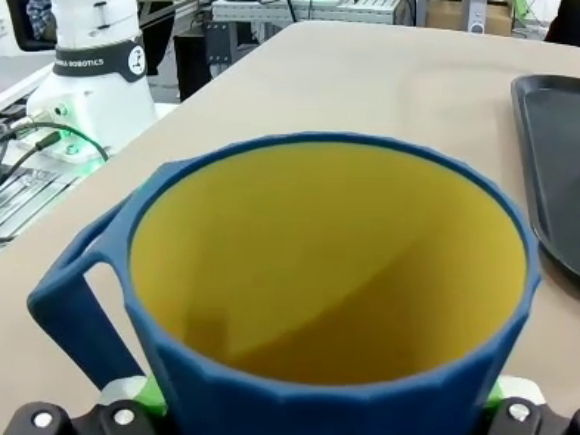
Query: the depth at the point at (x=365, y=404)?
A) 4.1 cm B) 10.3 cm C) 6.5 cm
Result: C
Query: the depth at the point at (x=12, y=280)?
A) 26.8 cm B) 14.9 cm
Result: A
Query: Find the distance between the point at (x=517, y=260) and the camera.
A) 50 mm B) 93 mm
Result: B
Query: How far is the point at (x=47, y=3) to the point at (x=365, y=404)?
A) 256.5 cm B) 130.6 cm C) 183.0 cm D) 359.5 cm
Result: A
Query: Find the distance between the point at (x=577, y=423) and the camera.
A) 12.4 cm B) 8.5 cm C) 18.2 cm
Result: B
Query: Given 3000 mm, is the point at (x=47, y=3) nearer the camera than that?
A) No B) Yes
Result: B
